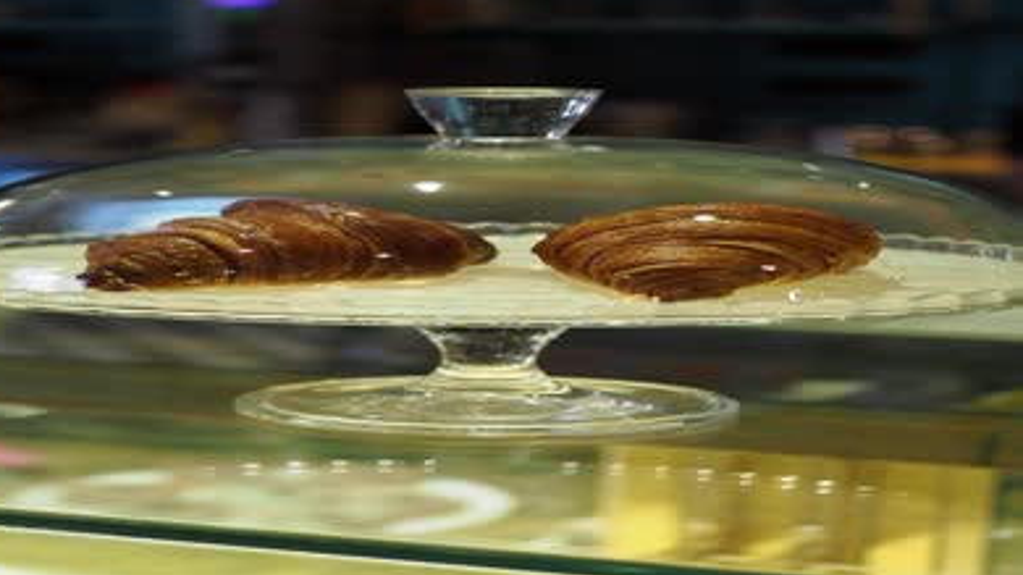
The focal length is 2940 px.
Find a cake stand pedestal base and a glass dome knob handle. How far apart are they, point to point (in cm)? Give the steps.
Cake stand pedestal base: at (489, 397), depth ≈ 81.5 cm
Glass dome knob handle: at (502, 111), depth ≈ 89.1 cm
Offset across the image ≈ 8.3 cm
Depth offset = 89.1 - 81.5 = 7.6 cm
Total distance = sqrt(offset across the image^2 + depth offset^2) = sqrt(8.3^2 + 7.6^2) = 11.3 cm
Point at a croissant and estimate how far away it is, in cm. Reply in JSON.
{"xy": [284, 248], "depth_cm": 83.0}
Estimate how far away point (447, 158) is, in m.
0.890
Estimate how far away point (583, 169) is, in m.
0.879
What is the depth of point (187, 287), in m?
0.828
